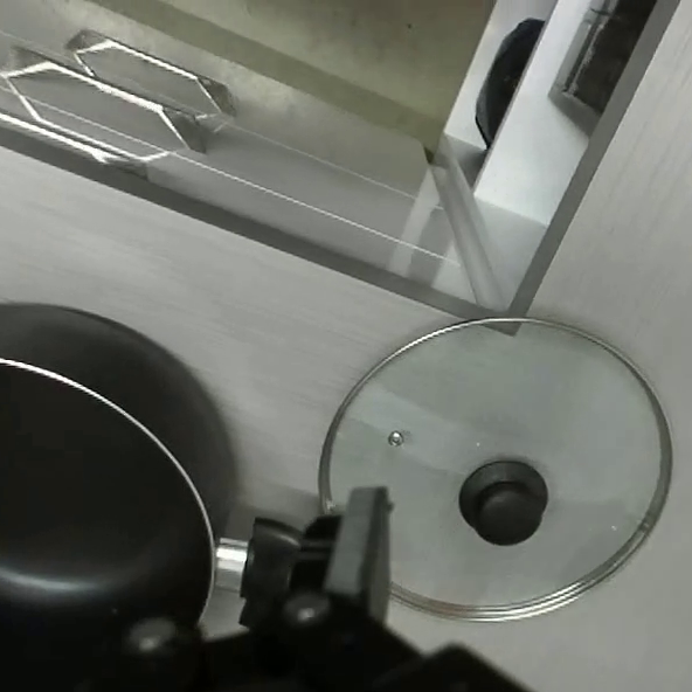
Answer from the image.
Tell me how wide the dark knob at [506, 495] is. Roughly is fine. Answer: 6 centimeters
